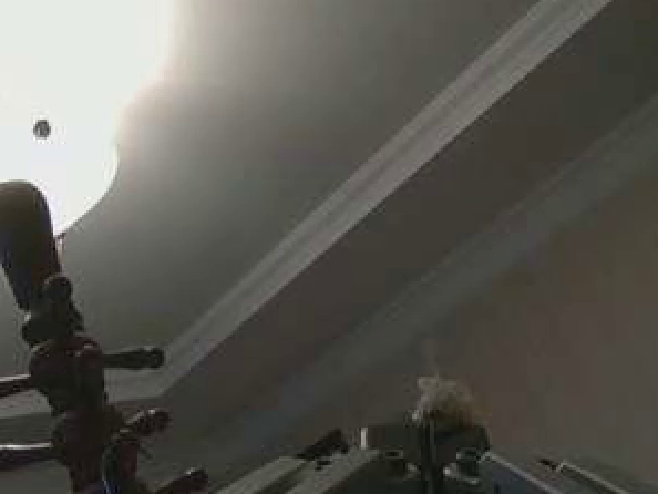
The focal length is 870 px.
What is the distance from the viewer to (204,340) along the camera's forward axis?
4.142 meters

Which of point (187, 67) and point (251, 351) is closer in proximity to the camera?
point (187, 67)

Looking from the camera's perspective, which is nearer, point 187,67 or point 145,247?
point 187,67

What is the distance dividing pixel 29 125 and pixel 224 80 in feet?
2.731

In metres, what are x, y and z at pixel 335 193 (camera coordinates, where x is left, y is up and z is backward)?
(-0.032, 0.216, -3.517)

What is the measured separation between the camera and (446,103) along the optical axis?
315.7 centimetres

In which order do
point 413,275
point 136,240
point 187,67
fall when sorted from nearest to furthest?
point 187,67, point 136,240, point 413,275

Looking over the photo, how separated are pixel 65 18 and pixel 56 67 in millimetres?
179

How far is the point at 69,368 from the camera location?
1.009 metres

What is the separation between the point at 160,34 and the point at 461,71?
1.185m

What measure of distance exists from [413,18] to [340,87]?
1.133ft

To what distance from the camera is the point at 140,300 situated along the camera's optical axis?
373.9 centimetres

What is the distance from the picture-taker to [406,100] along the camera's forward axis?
10.147 ft

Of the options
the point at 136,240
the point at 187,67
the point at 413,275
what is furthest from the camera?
the point at 413,275

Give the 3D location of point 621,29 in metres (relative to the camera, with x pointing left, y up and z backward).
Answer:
(-1.018, 0.756, -2.948)

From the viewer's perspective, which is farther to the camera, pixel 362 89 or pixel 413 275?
pixel 413 275

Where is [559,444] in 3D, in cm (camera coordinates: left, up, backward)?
(-103.4, -88.3, -383.3)

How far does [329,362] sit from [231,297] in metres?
1.123

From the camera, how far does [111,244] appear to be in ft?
10.603

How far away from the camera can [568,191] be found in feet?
12.687

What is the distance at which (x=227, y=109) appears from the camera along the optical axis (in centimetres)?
274.2

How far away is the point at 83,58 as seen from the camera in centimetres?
228.9

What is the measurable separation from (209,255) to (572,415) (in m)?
1.787
